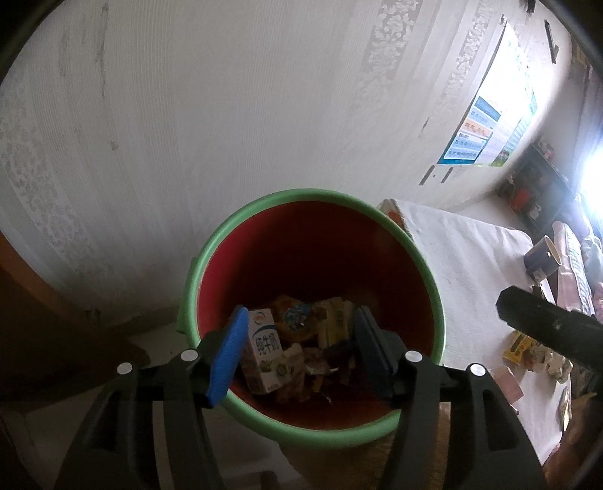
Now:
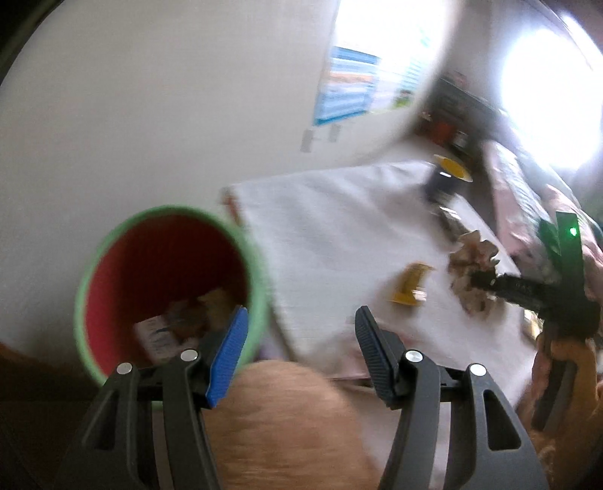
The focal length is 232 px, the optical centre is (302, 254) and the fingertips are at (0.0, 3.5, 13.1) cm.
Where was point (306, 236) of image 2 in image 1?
[459, 280]
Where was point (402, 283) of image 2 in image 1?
[515, 345]
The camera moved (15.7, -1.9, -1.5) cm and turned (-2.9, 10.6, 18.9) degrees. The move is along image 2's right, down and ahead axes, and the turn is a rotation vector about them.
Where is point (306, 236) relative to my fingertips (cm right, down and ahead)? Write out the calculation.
Match in image 1: (459, 280)
Lens distortion: too large to triangulate
Estimated depth ≈ 31.6 cm
Right of the camera = (x - centre x) · depth / focal length = (306 - 302) · 31.6 / 232 = 0.5 cm
Down from the camera = (y - centre y) · depth / focal length = (236 - 254) · 31.6 / 232 = -2.5 cm
From the fingertips = (right, down, depth) - fingertips = (0.5, -2.5, 31.6) - (0.0, 3.5, 13.1) = (0.5, -6.0, 18.5) cm
Would the fingertips close on that exact spot? no
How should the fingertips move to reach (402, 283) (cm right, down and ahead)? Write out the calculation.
Match in image 1: (515, 345)
Lens distortion: too large to triangulate
Estimated depth ≈ 27.7 cm
Right of the camera ≈ 12.9 cm
Down from the camera ≈ 3.8 cm
From the fingertips = (right, down, depth) - fingertips = (12.9, 3.8, 27.7) - (0.0, 3.5, 13.1) = (12.9, 0.3, 14.6) cm
Would the fingertips close on that exact spot? no
